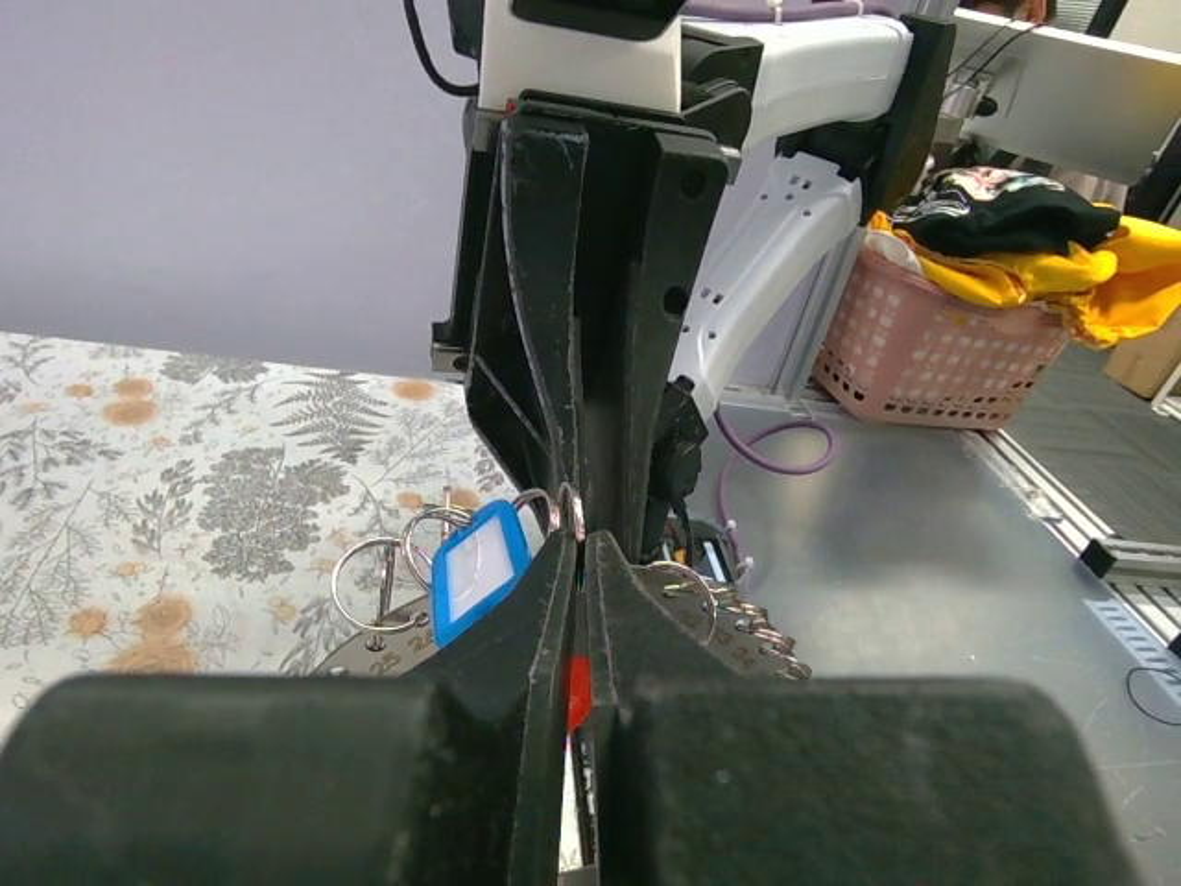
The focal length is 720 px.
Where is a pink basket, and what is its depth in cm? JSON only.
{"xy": [912, 355], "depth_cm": 77.7}
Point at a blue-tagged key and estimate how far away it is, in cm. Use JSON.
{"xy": [477, 567], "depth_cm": 14.7}
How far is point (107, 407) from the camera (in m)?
0.588
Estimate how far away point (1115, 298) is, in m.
0.747
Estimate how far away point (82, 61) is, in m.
0.603
